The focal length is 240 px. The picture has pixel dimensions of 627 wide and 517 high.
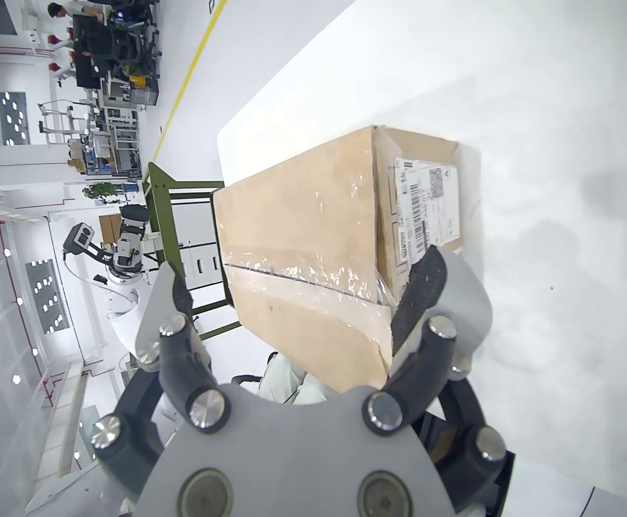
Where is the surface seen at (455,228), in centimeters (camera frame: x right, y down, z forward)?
(15.9, -2.1, 23.8)

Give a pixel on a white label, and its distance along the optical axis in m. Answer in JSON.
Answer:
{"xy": [426, 206], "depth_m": 0.194}

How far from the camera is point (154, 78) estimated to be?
3153 millimetres

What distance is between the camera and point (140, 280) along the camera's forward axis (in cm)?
56.2

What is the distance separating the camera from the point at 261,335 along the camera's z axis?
1.188 feet

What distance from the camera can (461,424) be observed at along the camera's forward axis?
6.6cm

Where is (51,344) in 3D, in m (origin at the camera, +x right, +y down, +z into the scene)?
(-5.619, 2.126, 4.835)

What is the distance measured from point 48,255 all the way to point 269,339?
691.8 centimetres

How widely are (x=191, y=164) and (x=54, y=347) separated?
5.723m

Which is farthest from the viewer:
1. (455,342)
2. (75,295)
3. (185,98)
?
(75,295)

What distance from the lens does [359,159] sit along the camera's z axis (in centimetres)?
15.7

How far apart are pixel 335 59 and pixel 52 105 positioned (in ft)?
21.616

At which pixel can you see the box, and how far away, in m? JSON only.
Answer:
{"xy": [304, 236], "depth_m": 0.222}

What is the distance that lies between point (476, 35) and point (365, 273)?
262mm

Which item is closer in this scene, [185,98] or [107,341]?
[185,98]

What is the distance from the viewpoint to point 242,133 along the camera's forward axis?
60.6cm

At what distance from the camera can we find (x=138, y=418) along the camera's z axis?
0.066m

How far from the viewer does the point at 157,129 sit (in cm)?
361.4

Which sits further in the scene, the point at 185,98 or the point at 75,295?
the point at 75,295
